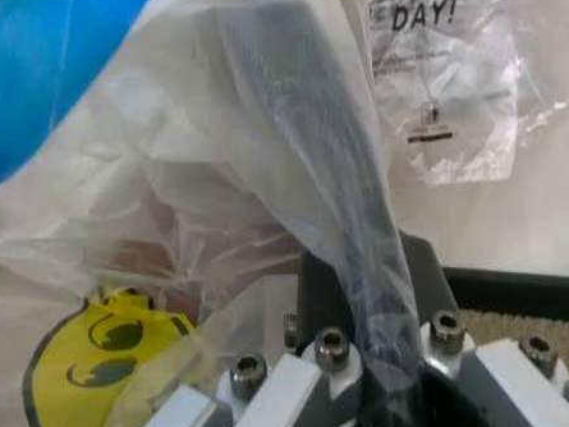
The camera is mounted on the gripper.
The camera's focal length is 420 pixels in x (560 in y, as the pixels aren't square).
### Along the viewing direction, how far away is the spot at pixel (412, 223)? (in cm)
46.0 cm

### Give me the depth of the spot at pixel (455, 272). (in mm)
469 mm

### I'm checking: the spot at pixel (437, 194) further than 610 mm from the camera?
No

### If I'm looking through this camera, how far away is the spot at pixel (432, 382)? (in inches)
3.5 in

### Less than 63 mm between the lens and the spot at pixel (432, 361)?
No

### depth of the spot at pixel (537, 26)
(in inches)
12.0 in

